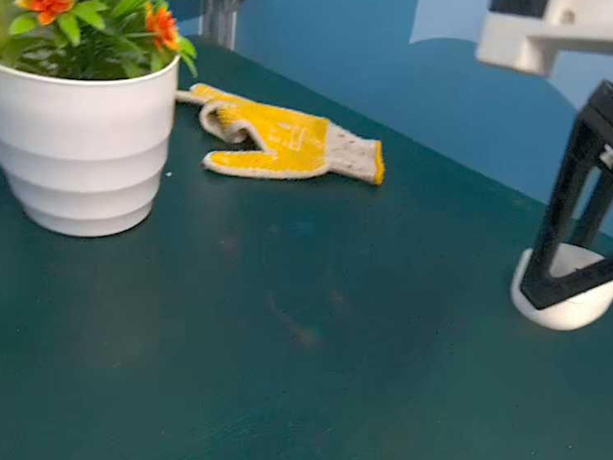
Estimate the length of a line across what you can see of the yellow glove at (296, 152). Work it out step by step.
True size ≈ 18.1 cm
Edge pixels: (201, 125), (382, 177)
Size in pixels = √((382 - 201)² + (177 - 125)²) = 188 px
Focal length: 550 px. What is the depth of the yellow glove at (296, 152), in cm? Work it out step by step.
Depth = focal length · true size / size in pixels = 550 · 18.1 / 188 = 53.0 cm
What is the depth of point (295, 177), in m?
0.514
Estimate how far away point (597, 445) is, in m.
0.374
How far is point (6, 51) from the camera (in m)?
0.324
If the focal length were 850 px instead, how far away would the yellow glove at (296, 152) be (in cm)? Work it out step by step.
Depth = focal length · true size / size in pixels = 850 · 18.1 / 188 = 81.8 cm
